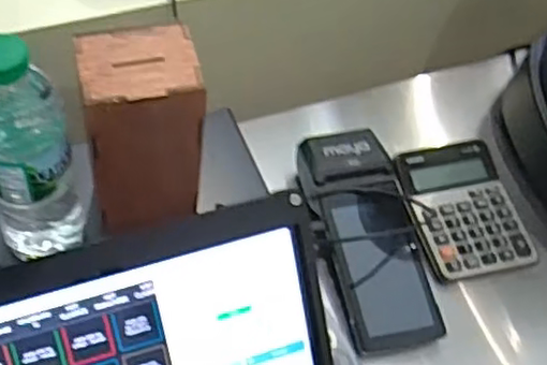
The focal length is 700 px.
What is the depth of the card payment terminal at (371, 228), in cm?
66.1
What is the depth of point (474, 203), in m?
0.69
